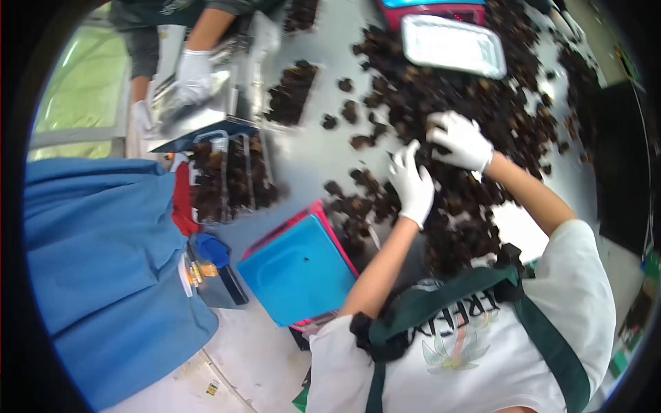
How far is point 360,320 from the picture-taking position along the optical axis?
0.906 feet

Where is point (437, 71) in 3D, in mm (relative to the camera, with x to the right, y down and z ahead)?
(205, -309, 365)

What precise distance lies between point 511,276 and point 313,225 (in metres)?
0.375

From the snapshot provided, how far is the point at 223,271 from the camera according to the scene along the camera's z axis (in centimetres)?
67.0

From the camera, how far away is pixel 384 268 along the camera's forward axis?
35.8 centimetres

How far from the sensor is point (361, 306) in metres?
0.345

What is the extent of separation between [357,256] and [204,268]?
2.014 feet

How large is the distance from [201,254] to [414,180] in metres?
0.806

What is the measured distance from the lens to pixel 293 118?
19.82 inches

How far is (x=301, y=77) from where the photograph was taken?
0.475 metres

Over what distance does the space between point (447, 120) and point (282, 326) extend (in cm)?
65.0

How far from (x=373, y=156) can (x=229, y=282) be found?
0.668 m

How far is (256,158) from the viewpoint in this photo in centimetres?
52.3

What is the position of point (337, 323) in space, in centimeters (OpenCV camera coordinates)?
(-1.3, 18.5, 31.0)

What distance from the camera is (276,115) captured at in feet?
1.648

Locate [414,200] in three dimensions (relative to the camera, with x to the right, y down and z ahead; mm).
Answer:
(129, -19, 386)

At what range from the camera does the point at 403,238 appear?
1.195ft
